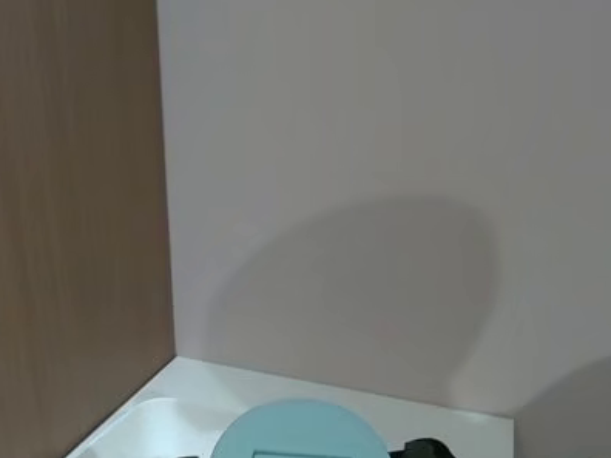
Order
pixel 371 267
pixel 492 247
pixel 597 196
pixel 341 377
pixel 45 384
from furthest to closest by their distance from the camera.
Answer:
1. pixel 341 377
2. pixel 371 267
3. pixel 492 247
4. pixel 597 196
5. pixel 45 384

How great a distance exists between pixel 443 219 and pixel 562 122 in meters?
0.167

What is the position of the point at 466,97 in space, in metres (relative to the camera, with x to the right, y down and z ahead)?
(0.180, -0.146, 0.702)

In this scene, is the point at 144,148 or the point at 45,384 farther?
the point at 144,148

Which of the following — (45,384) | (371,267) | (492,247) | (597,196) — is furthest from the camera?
(371,267)

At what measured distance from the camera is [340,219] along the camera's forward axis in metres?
0.784

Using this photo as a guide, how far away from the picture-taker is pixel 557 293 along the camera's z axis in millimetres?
733

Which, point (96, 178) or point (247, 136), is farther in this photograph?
point (247, 136)

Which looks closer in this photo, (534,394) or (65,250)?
(65,250)

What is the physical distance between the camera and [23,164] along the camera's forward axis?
0.586 metres

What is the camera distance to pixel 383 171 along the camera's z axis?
0.752 metres

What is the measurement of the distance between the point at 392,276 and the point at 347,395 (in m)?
0.185

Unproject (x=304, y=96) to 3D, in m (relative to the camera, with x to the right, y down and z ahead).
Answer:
(-0.002, -0.160, 0.752)

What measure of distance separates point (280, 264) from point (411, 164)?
0.722 ft

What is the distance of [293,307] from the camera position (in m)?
0.836

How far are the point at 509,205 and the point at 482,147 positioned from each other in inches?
3.00

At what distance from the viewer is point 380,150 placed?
74.6cm

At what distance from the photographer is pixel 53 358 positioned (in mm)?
650

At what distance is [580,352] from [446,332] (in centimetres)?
16.0

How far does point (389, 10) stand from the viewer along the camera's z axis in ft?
2.292

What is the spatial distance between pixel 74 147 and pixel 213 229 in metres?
0.239

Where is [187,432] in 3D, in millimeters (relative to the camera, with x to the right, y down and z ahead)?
(-121, 208, 603)

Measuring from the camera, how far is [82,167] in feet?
2.202
